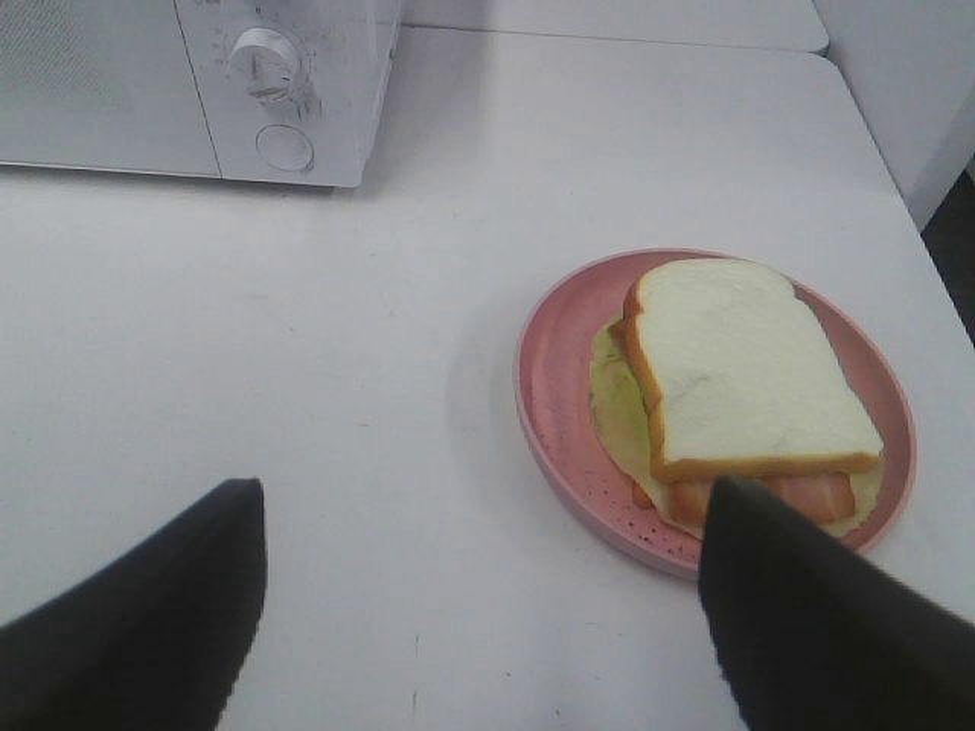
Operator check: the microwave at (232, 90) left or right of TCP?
left
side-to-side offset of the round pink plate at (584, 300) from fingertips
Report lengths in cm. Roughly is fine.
7 right
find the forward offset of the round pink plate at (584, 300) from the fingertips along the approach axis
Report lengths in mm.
333
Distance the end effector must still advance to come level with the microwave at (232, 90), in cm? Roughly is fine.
38
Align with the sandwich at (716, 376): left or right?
right
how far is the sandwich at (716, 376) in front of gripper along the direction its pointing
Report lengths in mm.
249
